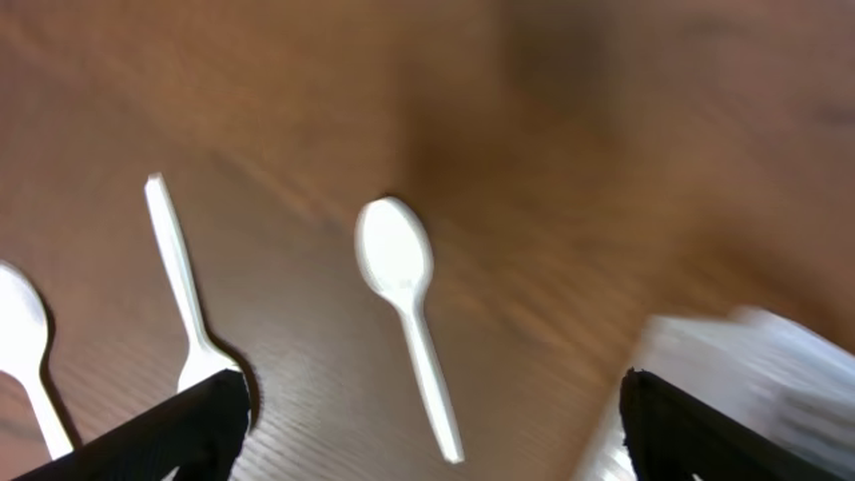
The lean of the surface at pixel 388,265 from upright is 84°.
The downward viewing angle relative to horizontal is 83°.
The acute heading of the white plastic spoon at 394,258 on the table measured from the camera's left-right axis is 68°.
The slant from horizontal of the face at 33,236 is 0°.
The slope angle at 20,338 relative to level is 1°.
